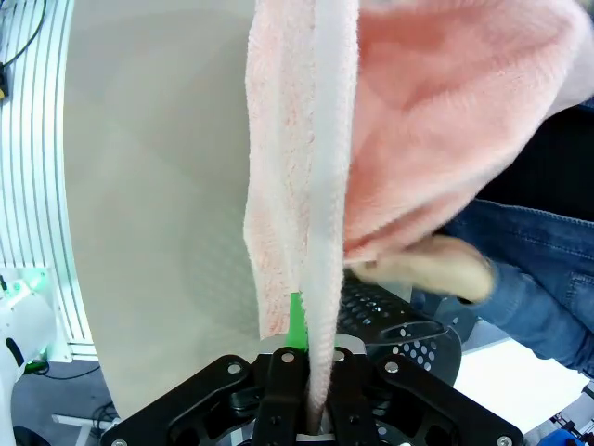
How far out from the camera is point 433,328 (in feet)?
1.222

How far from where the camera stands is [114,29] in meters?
0.388

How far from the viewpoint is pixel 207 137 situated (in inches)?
18.28

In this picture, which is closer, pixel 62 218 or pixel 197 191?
pixel 197 191

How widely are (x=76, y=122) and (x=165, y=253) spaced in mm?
250

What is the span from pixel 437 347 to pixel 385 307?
6.12 inches

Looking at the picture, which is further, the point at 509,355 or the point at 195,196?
the point at 509,355

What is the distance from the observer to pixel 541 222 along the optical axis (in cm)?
34.4

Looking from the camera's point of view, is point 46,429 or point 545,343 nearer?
point 545,343

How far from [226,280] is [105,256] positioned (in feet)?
0.663

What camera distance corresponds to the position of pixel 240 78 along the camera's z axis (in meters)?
0.452

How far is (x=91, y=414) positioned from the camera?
1.479 metres

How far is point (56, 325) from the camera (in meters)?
0.596

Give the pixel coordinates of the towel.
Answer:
[302,167]

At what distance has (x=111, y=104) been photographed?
419mm

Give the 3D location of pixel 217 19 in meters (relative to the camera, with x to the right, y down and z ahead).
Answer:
(-0.120, -0.311, 0.421)

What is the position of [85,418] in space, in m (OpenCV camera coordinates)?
(-1.257, 1.119, 1.477)

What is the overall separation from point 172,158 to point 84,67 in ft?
0.682
